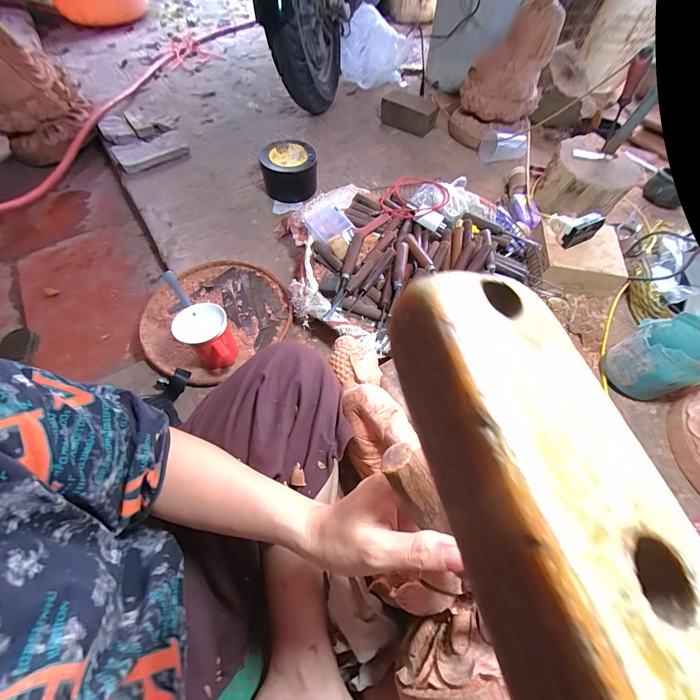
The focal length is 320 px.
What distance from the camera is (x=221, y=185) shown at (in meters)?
0.99

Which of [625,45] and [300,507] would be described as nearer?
[300,507]

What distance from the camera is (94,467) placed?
0.23 metres

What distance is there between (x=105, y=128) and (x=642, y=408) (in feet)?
5.76

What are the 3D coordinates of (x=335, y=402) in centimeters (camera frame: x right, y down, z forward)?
(-1.7, 6.2, 37.0)

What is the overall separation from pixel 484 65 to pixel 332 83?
578 mm

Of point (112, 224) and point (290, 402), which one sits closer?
point (290, 402)

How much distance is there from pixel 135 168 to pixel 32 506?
3.926ft

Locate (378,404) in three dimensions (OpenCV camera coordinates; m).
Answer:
(0.031, 0.060, 0.345)

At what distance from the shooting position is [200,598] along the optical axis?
12.48 inches

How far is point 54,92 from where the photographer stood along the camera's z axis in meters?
1.08

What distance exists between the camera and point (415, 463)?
182 mm

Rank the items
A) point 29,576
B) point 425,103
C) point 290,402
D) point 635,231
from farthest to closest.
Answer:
point 425,103, point 635,231, point 290,402, point 29,576

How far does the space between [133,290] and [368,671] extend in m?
0.88

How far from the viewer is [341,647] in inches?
13.52

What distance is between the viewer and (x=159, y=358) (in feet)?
2.02

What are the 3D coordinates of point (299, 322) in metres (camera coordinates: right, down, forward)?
(-0.105, -0.056, 0.649)

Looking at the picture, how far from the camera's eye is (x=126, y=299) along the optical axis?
0.78 m

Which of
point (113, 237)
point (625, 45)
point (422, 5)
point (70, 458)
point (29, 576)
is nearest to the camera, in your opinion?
point (29, 576)

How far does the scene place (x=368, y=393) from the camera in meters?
0.36

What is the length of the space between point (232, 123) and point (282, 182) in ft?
1.97

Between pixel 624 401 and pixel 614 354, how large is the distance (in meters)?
0.09

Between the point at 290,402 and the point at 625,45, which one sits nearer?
the point at 290,402
